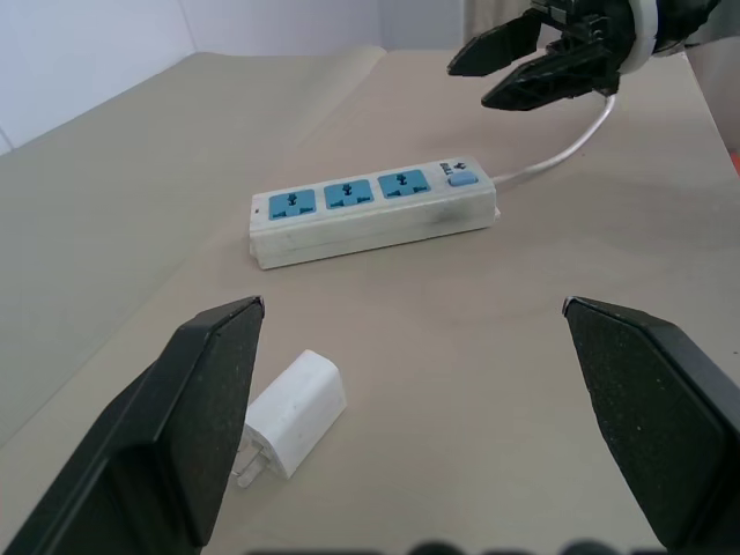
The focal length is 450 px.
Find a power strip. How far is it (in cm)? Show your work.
Location: (414, 202)
Edge pixels: (250, 233), (494, 188)
Size in the image = sqrt((494 - 250)^2 + (233 - 188)^2) = 248 px
Actual size: about 17.4 cm
Distance = focal length * actual size / size in the image = 450 * 17.4 / 248 = 31.6 cm
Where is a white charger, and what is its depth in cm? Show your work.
Location: (286, 421)
Edge pixels: (237, 481), (332, 363)
Size in the image = sqrt((332 - 237)^2 + (481 - 363)^2) = 151 px
Actual size: about 7.0 cm
Distance = focal length * actual size / size in the image = 450 * 7.0 / 151 = 20.9 cm
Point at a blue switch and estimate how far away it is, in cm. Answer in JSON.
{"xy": [464, 178], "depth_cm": 32.3}
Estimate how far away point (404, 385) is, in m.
0.239
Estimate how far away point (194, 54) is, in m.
0.827
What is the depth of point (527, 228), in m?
0.331
